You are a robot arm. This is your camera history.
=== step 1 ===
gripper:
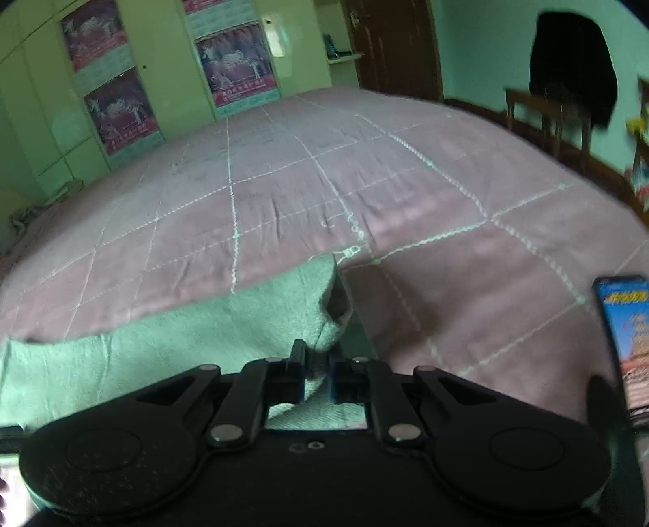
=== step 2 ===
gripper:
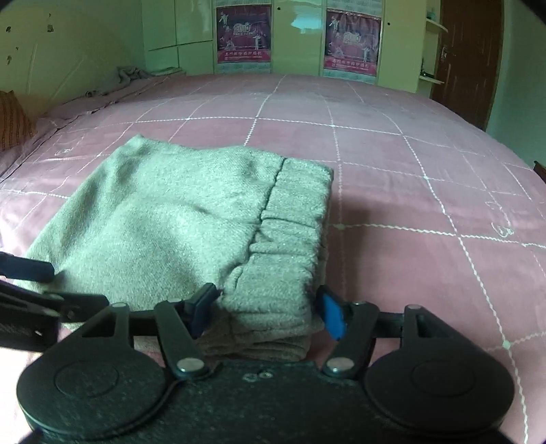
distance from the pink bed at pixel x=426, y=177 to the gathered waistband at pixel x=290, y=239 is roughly 34.5 centimetres
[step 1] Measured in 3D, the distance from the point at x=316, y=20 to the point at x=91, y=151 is 166.0 centimetres.
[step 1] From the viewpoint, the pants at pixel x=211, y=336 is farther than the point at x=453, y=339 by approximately 4.7 centimetres.
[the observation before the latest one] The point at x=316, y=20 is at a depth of 138.3 centimetres.
